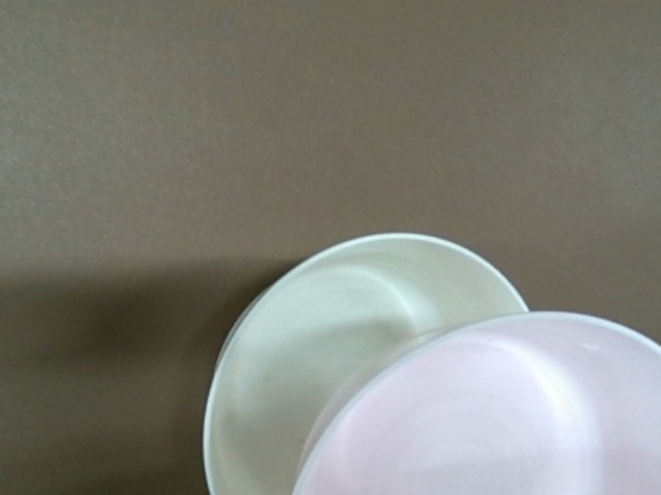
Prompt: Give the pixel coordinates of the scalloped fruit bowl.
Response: No scalloped fruit bowl in this image.

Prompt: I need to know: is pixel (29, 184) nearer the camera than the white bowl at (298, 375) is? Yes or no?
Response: Yes.

